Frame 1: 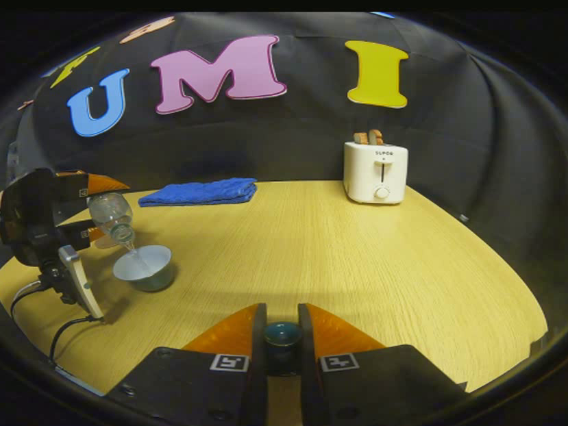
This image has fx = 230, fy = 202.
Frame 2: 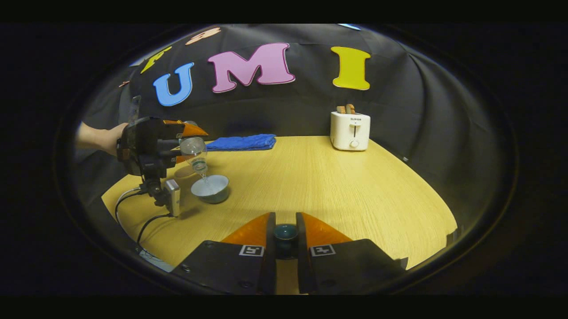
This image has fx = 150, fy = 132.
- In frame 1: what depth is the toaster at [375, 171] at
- Seen from the camera, the toaster at [375, 171] lies at a depth of 443 mm.
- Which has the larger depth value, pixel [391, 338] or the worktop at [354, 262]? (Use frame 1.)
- Between pixel [391, 338] and the worktop at [354, 262], the greater distance from the camera belongs to the worktop at [354, 262].
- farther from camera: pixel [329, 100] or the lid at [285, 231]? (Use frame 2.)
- Of the two, pixel [329, 100] and the lid at [285, 231], the farther is pixel [329, 100].
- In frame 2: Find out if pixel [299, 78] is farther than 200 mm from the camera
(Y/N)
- Y
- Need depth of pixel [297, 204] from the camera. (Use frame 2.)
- From where the picture was taken, pixel [297, 204] is about 260 mm away.
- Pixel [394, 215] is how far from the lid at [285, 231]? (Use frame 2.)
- Measured in 3D, the distance from the lid at [285, 231] to pixel [394, 215] is 228 mm.
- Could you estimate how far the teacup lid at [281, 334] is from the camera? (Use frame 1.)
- The range from the camera to the teacup lid at [281, 334] is 102 mm.
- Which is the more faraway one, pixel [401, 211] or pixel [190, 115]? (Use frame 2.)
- Seen from the camera, of pixel [401, 211] and pixel [190, 115] the further one is pixel [190, 115].
